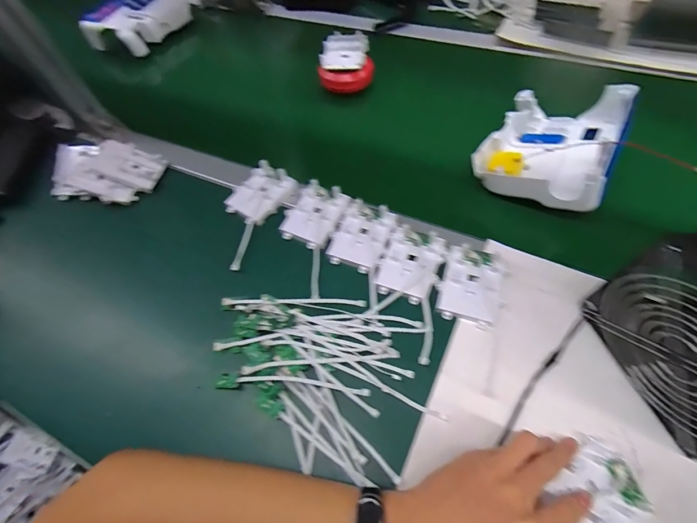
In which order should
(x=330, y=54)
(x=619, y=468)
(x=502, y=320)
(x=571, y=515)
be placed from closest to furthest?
(x=571, y=515) → (x=619, y=468) → (x=502, y=320) → (x=330, y=54)

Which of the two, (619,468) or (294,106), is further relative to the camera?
(294,106)

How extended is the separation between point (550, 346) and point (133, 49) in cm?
83.3

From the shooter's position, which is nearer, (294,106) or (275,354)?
(275,354)

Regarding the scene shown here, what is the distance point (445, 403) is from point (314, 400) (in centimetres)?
12.7

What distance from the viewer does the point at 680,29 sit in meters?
0.56

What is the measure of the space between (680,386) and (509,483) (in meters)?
0.16

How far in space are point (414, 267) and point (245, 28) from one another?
0.76 metres

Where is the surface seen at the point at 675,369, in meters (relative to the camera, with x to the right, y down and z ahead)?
(0.257, 0.085, 0.275)

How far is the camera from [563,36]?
589mm

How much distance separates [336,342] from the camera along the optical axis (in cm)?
36.8

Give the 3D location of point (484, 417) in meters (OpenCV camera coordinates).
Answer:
(0.127, 0.146, 0.326)

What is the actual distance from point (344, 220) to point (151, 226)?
1.001 feet

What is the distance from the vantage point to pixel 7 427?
59.8cm

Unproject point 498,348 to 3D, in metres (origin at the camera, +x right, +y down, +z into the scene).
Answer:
(0.152, 0.088, 0.354)

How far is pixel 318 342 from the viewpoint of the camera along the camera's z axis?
1.213 feet

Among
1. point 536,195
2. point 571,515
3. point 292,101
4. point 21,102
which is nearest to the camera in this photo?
point 571,515

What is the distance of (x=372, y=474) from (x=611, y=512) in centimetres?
18.9

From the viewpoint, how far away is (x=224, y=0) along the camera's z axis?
763mm

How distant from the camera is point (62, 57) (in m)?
0.50

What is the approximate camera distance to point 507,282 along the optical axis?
0.38m

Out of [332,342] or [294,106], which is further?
[294,106]

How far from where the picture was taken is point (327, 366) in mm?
356
